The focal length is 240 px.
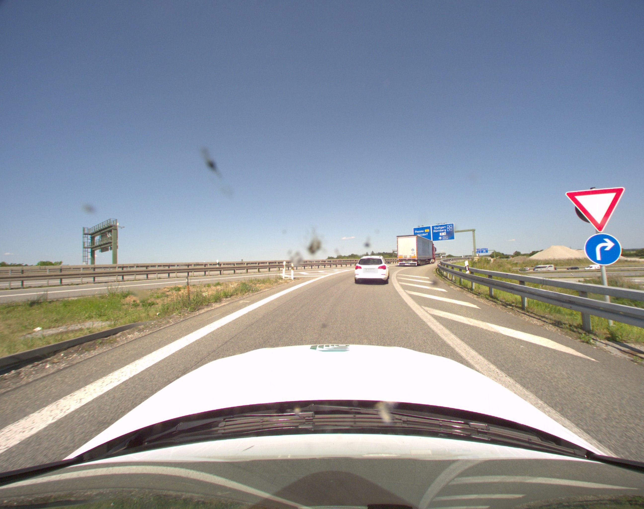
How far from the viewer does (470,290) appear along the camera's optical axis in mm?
10647

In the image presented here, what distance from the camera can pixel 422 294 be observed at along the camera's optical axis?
30.7 ft

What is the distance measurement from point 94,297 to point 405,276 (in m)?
15.7

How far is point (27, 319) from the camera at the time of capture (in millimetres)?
6046

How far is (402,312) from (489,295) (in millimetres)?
5009

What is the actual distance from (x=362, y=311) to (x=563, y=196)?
5730 mm

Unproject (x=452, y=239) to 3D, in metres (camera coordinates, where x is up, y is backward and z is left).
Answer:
(3.37, -58.98, -30.87)

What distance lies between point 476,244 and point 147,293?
63.0 metres

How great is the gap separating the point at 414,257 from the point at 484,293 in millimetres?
20756

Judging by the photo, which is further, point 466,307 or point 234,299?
point 234,299

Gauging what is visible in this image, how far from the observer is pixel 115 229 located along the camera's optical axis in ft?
142

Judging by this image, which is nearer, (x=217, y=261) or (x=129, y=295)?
(x=129, y=295)

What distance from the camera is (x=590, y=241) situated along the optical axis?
5.74 metres

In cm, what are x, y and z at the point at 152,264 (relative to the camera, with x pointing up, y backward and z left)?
(-76, -1696, 1225)

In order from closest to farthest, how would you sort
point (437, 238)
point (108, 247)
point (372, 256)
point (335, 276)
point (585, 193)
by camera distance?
point (585, 193) → point (372, 256) → point (335, 276) → point (108, 247) → point (437, 238)

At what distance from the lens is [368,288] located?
35.8ft

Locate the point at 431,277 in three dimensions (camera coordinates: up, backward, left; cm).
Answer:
(-163, -1595, -693)

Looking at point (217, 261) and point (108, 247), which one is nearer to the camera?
point (217, 261)

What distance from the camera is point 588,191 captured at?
5813 millimetres

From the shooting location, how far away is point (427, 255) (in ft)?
122

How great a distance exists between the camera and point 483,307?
7132 millimetres

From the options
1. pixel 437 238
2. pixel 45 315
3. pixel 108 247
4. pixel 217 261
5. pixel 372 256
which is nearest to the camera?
pixel 45 315

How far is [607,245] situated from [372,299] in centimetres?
596
